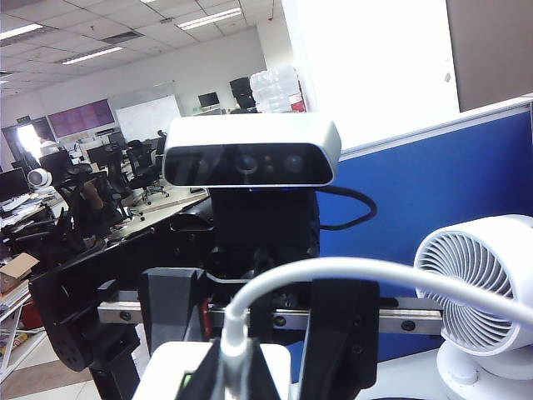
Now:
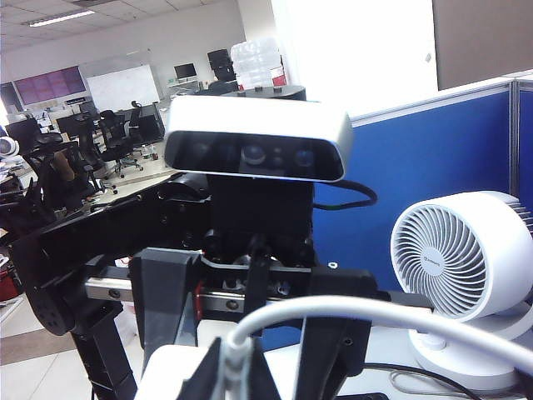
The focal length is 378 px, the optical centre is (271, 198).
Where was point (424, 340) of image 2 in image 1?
[453, 373]
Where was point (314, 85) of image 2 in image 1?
[333, 109]
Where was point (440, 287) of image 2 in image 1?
[467, 317]
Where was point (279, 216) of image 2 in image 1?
moved
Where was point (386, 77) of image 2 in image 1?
[406, 98]
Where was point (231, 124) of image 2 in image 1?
moved
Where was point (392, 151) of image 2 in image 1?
[410, 176]
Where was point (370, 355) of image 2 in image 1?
[396, 389]
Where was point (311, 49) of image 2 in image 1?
[329, 75]
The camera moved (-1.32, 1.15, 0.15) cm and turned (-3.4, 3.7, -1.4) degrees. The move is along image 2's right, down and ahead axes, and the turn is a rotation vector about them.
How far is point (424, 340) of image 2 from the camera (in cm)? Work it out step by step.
Match in image 1: (453, 373)
Lens distortion: small
With the camera's turn undone = (453, 373) rotated by (3.4, -3.7, 1.4) degrees = (416, 346)
Disparity in x = 416 - 424 = -8 px, too small to triangulate
Depth ≈ 65.1 cm
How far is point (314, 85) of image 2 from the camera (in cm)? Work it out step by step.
Match in image 1: (333, 109)
Lens distortion: small
With the camera's turn undone = (333, 109) rotated by (3.4, -3.7, 1.4) degrees = (311, 87)
Disparity in x = 311 - 314 = -3 px, too small to triangulate
Depth ≈ 192.6 cm
